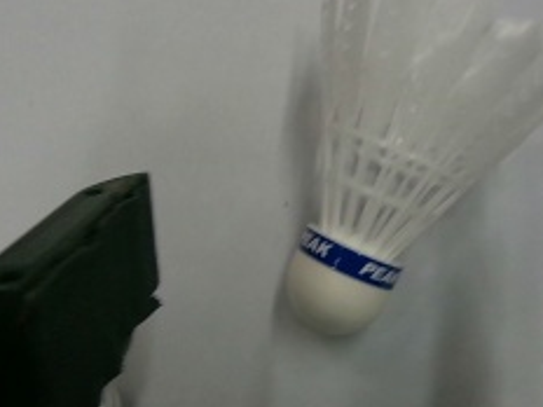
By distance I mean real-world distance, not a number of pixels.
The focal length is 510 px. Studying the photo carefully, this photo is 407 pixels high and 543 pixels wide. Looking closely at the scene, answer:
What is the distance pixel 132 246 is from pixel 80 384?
0.023 meters

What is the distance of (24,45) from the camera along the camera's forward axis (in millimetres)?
177

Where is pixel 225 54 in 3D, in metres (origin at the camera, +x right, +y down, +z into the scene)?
(-0.014, -0.048, 0.166)

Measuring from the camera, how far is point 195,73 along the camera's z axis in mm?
165

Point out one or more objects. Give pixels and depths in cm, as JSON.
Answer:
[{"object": "shuttlecock", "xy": [380, 183], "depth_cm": 11.0}]

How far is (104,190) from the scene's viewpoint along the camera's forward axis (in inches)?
3.57

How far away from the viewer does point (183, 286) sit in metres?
0.148

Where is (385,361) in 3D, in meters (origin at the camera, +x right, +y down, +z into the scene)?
(0.030, 0.042, 0.134)

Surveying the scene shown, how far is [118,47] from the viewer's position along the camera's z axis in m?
0.172

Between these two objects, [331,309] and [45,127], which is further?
[45,127]

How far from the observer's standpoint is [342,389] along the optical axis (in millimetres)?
134

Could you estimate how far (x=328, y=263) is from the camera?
116mm

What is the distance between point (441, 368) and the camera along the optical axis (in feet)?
0.433

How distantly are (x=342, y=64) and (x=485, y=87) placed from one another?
3.2 cm

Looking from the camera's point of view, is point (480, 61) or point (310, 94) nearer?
point (480, 61)

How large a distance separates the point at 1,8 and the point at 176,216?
0.333ft

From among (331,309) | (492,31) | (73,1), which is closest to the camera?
(492,31)
